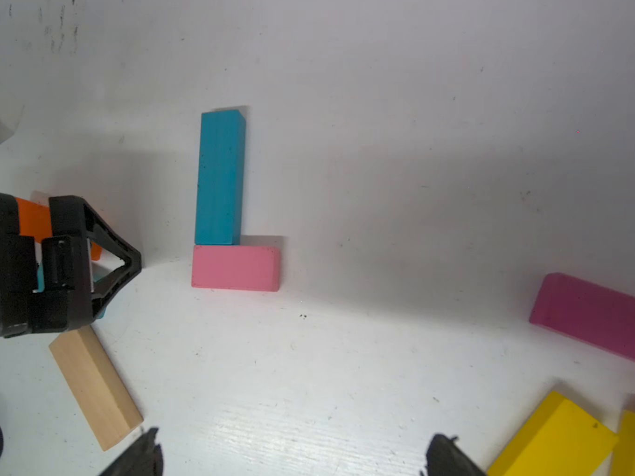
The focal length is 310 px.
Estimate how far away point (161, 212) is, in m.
0.241
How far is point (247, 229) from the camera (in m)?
0.226
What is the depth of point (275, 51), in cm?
23.0
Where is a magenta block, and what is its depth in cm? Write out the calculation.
Pixel: (611, 320)
Edge pixels: (600, 347), (619, 292)
Size in the image = √((619 − 600)² + (347 − 292)²) = 58 px
Physical size ≈ 2.9 cm
Distance from the camera = focal length × physical size / size in the image = 310 × 2.9 / 58 = 15.5 cm
